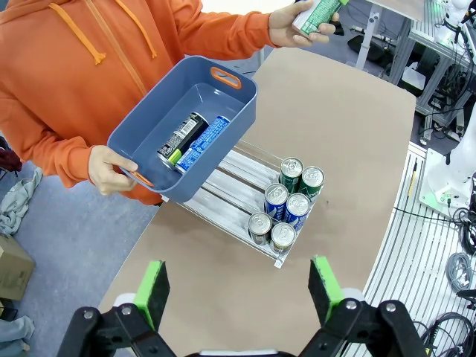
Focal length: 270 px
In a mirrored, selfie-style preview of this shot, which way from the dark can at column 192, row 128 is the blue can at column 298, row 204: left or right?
left

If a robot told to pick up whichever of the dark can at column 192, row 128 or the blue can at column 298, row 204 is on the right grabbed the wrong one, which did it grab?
the dark can

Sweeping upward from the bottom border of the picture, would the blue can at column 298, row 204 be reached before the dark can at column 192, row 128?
yes

